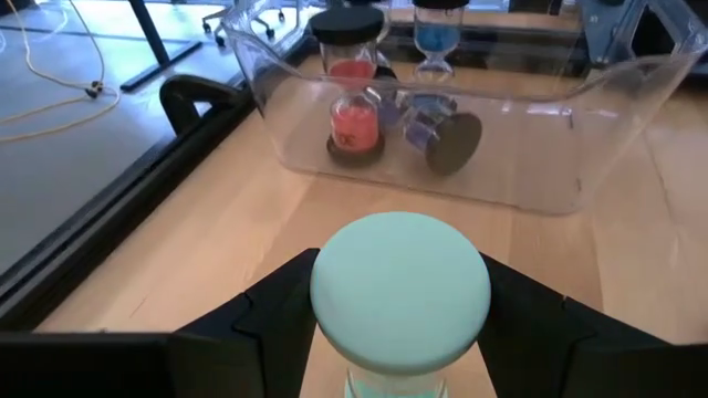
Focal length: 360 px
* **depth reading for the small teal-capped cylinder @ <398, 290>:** 0.086m
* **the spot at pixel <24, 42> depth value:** 2.946m
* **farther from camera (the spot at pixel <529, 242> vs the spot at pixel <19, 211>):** the spot at pixel <19, 211>
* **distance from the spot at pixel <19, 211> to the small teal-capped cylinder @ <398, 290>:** 2.072m
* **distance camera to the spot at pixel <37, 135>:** 1.964m
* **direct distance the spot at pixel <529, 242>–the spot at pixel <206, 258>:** 0.200m
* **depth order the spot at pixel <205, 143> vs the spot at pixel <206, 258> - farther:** the spot at pixel <205, 143>
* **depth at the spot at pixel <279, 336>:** 0.069m
